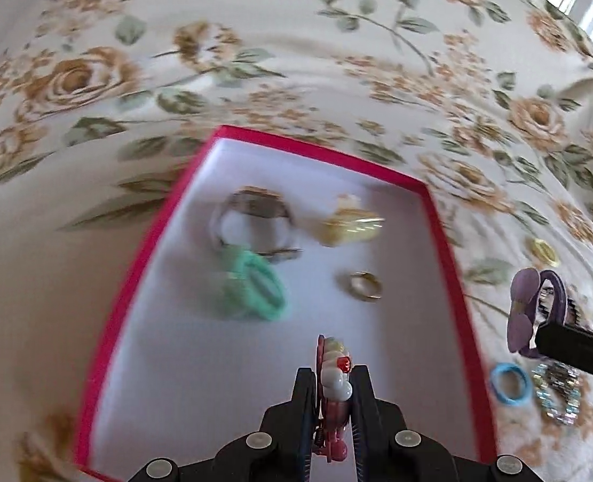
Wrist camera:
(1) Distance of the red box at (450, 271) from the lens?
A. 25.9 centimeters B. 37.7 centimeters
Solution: A. 25.9 centimeters
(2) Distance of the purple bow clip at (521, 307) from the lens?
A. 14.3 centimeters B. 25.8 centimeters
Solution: A. 14.3 centimeters
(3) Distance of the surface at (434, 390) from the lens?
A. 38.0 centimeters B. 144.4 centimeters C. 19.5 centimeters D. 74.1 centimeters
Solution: C. 19.5 centimeters
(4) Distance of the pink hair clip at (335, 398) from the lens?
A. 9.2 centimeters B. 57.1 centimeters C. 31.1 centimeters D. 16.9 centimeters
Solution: A. 9.2 centimeters
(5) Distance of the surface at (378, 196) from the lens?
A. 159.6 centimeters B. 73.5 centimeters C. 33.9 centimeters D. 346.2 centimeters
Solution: C. 33.9 centimeters
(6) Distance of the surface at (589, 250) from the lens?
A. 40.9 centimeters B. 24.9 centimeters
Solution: A. 40.9 centimeters
